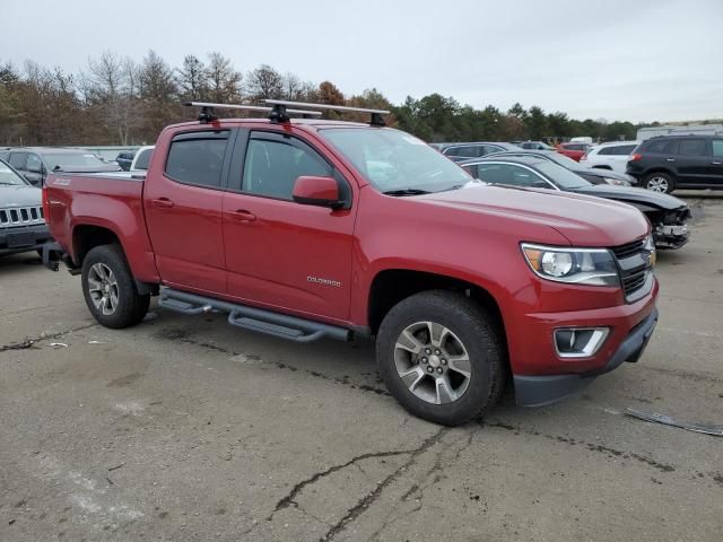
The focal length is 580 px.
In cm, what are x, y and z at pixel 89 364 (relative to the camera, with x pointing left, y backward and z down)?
(217, -467, 74)

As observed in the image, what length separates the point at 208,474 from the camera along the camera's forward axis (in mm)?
3074

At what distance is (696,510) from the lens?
8.87ft

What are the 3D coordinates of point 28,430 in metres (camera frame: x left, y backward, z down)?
(2.03, -3.57, 0.98)

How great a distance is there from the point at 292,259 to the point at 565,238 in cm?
180

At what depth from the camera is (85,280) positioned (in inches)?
221

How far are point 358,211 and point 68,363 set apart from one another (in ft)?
9.17

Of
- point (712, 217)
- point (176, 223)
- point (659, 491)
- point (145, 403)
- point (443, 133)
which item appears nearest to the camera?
point (659, 491)

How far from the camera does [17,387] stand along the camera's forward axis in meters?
4.23

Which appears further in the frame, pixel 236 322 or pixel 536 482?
pixel 236 322

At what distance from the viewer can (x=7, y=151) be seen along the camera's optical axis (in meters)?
14.3

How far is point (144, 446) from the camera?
337 centimetres

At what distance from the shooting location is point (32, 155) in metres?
13.1

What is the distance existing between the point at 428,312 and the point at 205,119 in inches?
100

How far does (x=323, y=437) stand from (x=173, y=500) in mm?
929

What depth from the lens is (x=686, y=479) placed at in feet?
9.71

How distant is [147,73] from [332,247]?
52205 mm

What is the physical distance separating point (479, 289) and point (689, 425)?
1.51m

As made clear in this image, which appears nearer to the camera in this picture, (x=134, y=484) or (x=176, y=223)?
(x=134, y=484)

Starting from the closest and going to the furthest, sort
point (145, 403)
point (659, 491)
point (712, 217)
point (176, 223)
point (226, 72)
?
1. point (659, 491)
2. point (145, 403)
3. point (176, 223)
4. point (712, 217)
5. point (226, 72)

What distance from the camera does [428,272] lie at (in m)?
3.43

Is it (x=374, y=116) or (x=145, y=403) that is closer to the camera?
(x=145, y=403)

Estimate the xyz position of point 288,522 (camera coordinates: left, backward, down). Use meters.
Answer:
(0.33, -2.69, 1.15)
